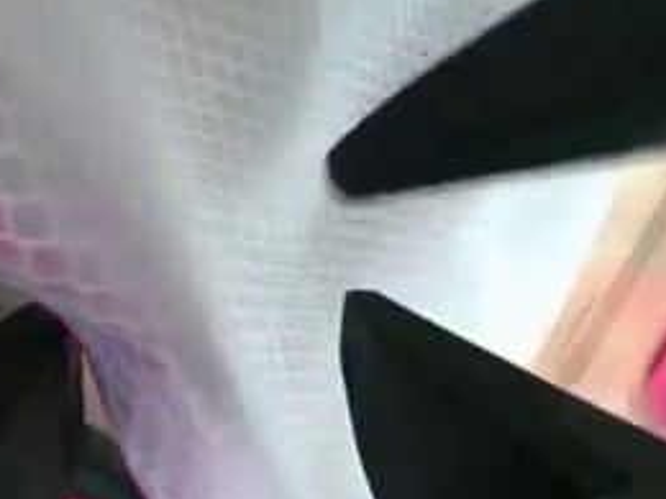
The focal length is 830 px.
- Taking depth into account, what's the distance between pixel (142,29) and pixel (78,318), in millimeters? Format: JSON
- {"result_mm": 40}
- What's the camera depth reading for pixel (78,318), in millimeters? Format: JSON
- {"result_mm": 99}
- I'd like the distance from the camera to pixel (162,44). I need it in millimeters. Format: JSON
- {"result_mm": 112}
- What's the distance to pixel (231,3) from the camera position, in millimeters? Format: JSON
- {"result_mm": 121}
